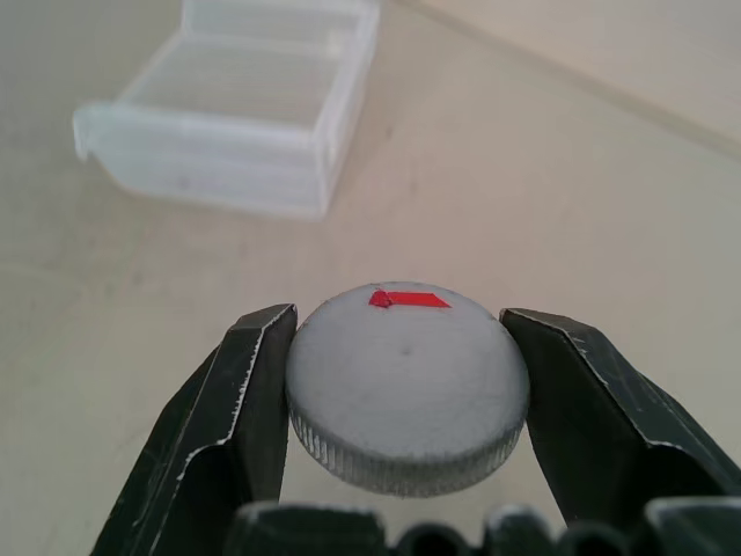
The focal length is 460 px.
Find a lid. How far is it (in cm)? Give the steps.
Location: (408, 382)
Edges: (287, 389), (528, 389)
Size in the image = 528 − 287 = 241 px
Real size ≈ 4.3 cm
Distance from the camera = focal length × real size ÷ size in the image = 460 × 4.3 ÷ 241 = 8.2 cm
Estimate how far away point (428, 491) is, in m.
0.072
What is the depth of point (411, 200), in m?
0.198
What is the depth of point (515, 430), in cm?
7.7
